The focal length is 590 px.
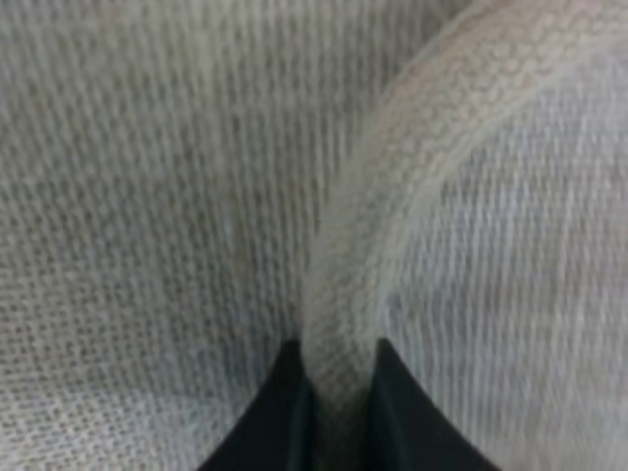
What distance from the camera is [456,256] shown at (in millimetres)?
119

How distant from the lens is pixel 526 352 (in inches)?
5.08

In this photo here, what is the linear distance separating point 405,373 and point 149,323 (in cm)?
5.2

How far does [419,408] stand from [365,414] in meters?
0.01

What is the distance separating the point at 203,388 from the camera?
126 mm

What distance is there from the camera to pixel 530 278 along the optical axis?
12.2 centimetres

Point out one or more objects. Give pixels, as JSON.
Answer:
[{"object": "handle", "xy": [393, 196]}]

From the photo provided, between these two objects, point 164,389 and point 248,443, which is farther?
point 164,389

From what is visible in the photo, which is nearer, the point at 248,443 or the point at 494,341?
the point at 248,443

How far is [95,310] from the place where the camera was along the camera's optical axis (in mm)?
117

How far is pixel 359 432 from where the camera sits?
0.361ft

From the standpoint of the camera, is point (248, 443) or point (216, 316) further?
point (216, 316)

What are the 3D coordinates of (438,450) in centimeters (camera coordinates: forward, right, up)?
(8.2, 1.6, -2.9)

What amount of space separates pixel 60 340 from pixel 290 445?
0.06 meters

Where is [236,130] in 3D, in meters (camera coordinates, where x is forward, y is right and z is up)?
(0.106, -0.015, 0.019)

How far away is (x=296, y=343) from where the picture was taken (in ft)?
0.39

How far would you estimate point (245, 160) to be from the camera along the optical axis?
0.354 feet

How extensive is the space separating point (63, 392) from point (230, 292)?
0.133 feet
